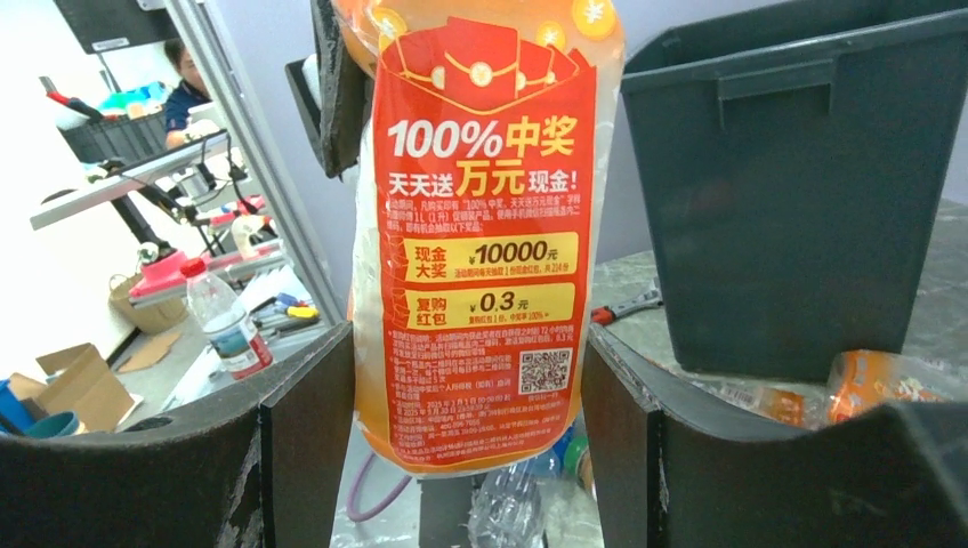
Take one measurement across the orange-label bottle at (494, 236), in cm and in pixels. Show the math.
True span ≈ 5.7 cm
Edge pixels: (357, 232), (594, 239)
Apparent span = √((594 − 357)² + (239 − 232)²) = 237 px
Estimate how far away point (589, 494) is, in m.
0.468
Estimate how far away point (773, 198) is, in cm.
42.0
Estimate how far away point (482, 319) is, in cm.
11.8
